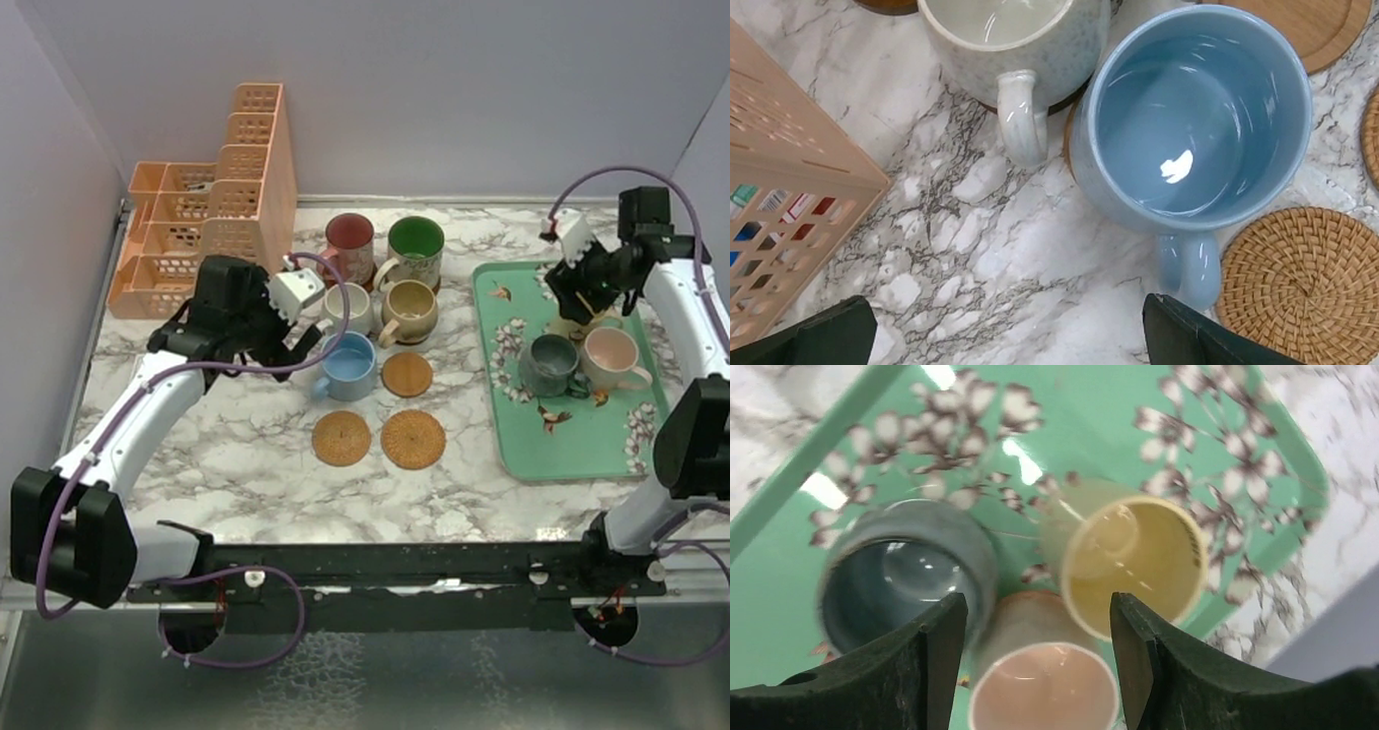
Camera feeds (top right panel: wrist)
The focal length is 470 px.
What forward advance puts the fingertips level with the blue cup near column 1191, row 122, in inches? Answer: 5.6 inches
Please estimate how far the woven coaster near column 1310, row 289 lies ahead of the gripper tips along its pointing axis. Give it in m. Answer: 0.067 meters
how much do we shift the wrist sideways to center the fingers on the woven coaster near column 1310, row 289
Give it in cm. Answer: right 16.6 centimeters
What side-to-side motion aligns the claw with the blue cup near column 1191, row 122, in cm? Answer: right 10.0 centimeters
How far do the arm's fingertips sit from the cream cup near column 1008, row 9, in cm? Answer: 20.6 centimeters
